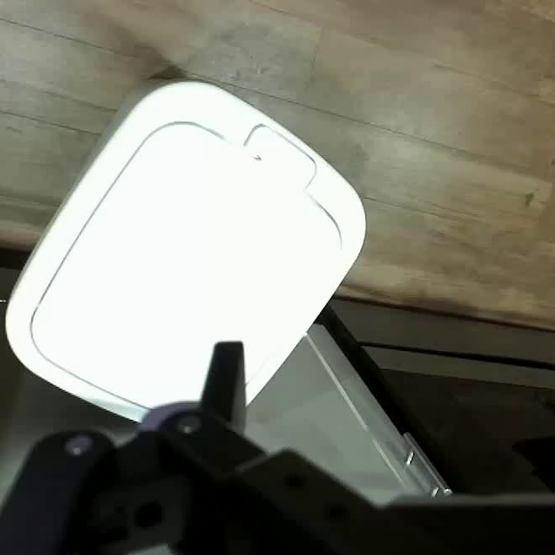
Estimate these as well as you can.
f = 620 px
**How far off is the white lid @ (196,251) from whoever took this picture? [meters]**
About 0.690 meters from the camera.

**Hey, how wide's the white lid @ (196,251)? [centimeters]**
I'd put it at 31.4 centimeters.

